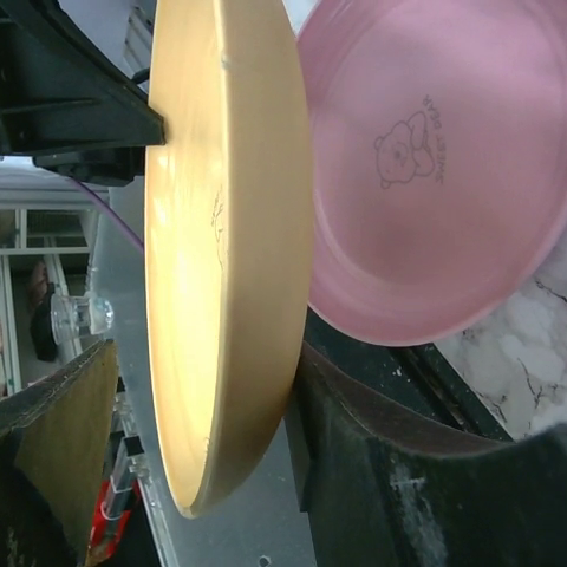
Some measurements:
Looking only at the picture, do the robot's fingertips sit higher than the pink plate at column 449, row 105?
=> No
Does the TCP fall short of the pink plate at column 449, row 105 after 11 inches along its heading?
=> No
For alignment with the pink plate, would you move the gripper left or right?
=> right
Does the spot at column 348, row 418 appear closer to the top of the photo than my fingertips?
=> No
